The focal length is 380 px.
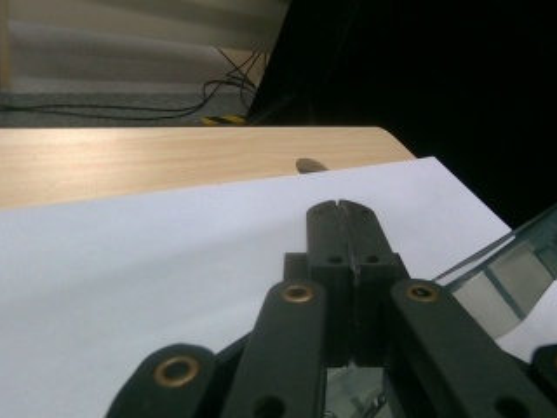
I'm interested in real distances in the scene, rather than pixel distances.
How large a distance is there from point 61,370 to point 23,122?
131.7 centimetres

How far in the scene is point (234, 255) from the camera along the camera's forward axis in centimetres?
27.5

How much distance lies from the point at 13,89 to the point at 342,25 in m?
1.12

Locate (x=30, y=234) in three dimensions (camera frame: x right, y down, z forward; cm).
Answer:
(-14.1, 1.4, 22.3)

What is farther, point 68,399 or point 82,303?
point 82,303

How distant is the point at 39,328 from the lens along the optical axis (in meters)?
0.19

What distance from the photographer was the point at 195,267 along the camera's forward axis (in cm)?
25.4

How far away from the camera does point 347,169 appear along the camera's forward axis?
0.44 metres

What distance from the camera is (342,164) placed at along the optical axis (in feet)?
1.59

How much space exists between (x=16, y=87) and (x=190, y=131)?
1263mm

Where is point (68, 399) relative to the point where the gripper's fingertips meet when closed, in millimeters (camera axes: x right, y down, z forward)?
(-111, 79, 62)

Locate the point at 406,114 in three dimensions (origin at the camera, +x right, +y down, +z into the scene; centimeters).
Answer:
(39.0, -28.8, 112.6)

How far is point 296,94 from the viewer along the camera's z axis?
1.37 meters

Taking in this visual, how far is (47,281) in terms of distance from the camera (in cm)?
20.9

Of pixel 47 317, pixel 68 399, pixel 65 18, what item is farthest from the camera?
pixel 65 18

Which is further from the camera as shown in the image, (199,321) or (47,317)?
(199,321)

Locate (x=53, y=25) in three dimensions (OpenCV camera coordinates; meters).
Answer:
(-0.719, -0.589, 1.244)

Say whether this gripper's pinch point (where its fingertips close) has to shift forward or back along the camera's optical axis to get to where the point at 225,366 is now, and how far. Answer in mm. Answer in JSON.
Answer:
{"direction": "back", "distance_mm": 53}

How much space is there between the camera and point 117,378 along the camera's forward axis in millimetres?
189

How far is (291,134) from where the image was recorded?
48.8 centimetres

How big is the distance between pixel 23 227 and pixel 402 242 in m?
0.32

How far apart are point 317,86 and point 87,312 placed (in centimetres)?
126.7

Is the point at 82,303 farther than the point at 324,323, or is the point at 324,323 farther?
the point at 82,303

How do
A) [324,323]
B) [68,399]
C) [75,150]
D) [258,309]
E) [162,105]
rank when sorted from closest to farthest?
1. [324,323]
2. [68,399]
3. [258,309]
4. [75,150]
5. [162,105]

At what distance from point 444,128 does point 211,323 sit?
99.7 cm

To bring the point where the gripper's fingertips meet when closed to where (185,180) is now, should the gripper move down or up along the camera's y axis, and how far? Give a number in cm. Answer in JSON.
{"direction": "up", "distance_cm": 3.3}

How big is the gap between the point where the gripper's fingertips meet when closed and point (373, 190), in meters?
0.33
